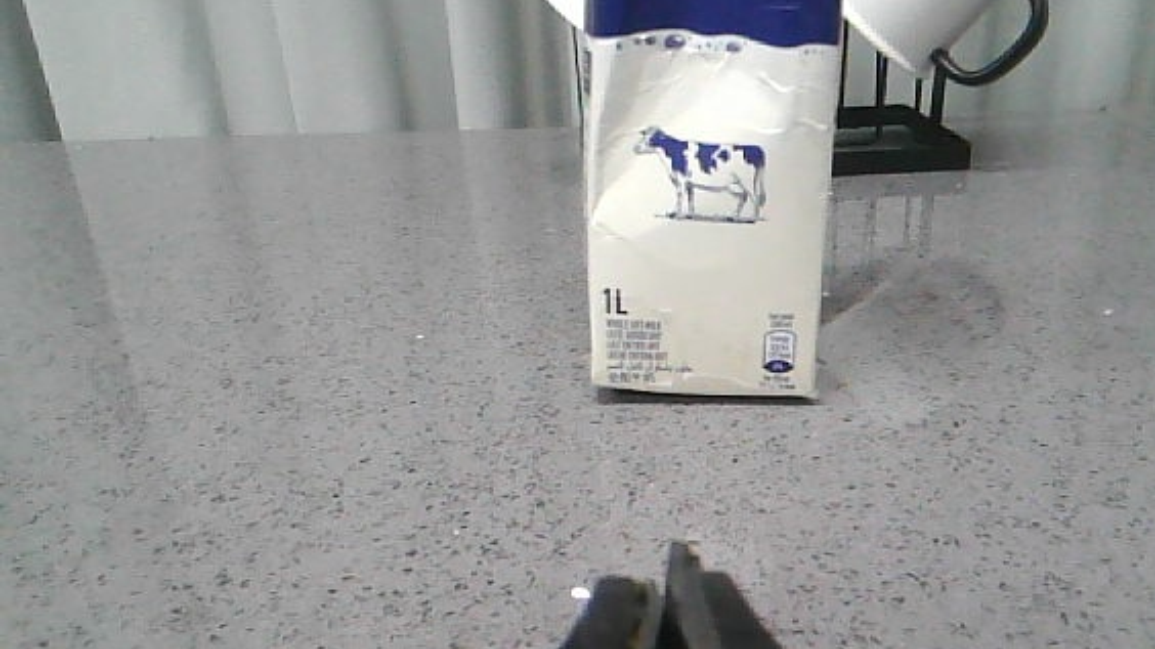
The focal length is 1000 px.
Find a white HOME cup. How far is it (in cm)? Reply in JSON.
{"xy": [912, 9], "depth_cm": 52.9}
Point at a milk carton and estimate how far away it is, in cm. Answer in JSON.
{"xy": [717, 56], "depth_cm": 28.0}
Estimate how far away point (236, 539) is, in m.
0.268
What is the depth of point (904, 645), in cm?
22.1
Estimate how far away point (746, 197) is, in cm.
29.5
